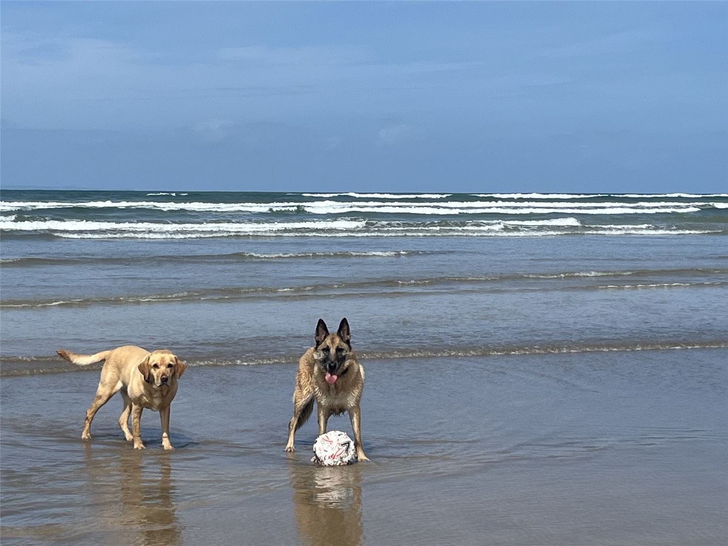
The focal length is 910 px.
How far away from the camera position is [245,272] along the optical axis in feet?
58.1

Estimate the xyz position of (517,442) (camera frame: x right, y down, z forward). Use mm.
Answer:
(1162, 1282, 6910)

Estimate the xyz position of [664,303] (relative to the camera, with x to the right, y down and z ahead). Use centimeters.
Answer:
(471, 48, 1431)

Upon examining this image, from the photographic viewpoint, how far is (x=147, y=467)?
624 cm

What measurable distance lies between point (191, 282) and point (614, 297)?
7.14 meters

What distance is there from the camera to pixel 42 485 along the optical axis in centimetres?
573

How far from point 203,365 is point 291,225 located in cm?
2410

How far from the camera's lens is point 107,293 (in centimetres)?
1408

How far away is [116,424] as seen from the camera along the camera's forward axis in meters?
7.61

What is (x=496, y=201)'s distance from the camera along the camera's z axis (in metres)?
57.7

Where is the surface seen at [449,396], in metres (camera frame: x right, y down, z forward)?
(0.78, 1.14, 8.41)

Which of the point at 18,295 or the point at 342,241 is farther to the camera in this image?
the point at 342,241

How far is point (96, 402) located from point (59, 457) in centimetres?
78

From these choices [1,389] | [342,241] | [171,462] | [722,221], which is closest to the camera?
[171,462]

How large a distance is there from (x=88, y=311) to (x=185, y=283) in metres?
3.22

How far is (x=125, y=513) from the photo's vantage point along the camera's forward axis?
17.0 ft

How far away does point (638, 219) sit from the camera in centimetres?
4344

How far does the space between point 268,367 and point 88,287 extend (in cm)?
637

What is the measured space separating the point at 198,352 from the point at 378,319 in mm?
3070

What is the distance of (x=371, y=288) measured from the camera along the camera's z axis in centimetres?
1543

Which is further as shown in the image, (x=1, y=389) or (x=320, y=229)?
(x=320, y=229)

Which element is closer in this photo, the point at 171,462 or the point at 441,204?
the point at 171,462

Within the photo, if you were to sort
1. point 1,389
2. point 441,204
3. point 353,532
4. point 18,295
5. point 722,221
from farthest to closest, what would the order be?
point 441,204, point 722,221, point 18,295, point 1,389, point 353,532
